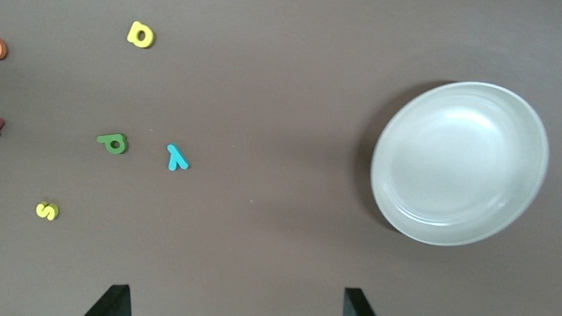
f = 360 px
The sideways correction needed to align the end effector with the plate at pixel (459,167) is 0.248 m right.
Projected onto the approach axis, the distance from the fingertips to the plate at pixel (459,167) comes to 0.272 m.
